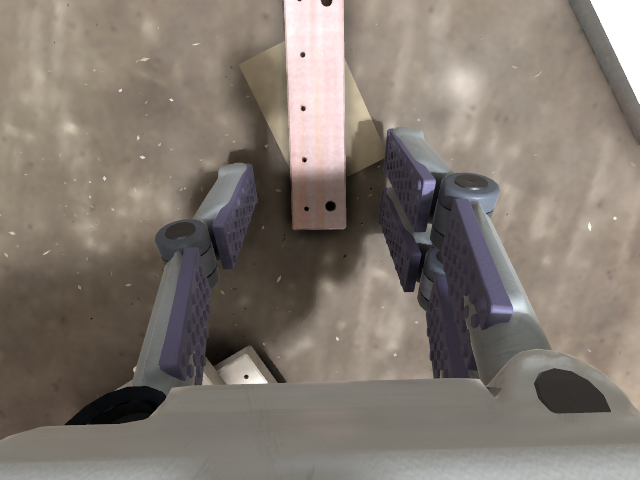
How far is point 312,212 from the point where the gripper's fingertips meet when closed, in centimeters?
4.0

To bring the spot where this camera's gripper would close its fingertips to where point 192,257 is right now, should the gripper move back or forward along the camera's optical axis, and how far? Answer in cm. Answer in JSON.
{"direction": "back", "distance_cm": 4.2}

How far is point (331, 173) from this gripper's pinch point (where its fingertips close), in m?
0.04

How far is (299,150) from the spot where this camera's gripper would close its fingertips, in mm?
46

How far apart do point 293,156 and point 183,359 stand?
0.12 metres

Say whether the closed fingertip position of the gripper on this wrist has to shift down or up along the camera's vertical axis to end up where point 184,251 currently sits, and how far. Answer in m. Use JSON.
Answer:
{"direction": "down", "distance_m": 0.019}

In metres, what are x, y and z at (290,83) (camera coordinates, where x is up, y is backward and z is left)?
(0.076, -0.159, 0.014)

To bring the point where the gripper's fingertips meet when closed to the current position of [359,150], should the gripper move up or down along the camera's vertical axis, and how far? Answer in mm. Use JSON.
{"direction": "up", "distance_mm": 32}

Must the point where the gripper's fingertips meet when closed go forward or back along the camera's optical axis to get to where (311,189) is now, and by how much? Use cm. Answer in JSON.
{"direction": "forward", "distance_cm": 3.8}

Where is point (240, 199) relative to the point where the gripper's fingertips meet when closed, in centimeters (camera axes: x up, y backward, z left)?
(-0.1, 1.2, 2.8)

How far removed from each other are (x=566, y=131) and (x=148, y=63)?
22.2 centimetres

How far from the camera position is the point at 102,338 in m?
0.19

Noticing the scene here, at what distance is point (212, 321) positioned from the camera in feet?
0.62

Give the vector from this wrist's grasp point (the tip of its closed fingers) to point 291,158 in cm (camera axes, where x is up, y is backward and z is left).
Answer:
(2.5, -3.5, 1.4)

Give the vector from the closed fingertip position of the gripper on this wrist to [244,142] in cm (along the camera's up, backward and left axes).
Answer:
(3.6, -4.5, 4.0)

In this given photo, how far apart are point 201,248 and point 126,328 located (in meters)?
0.13

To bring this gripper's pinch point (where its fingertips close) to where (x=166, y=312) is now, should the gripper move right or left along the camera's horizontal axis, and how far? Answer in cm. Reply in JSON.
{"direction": "left", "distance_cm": 3.3}

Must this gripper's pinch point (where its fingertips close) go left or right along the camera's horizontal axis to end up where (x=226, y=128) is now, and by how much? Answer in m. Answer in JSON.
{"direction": "left", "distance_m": 0.049}

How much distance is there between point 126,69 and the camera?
0.17 meters

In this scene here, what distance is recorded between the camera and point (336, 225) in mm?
170
